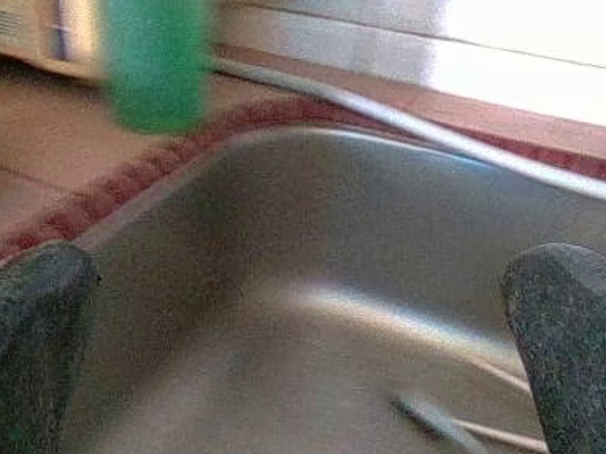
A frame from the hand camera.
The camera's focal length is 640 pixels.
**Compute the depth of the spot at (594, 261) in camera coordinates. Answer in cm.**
9.3 centimetres

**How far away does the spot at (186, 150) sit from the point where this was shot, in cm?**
36.5 centimetres

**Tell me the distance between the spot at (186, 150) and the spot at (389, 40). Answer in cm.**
18.9 centimetres

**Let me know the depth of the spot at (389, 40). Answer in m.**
0.470 metres

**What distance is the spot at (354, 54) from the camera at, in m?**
0.484 metres

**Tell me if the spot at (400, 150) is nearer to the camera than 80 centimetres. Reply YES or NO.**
YES

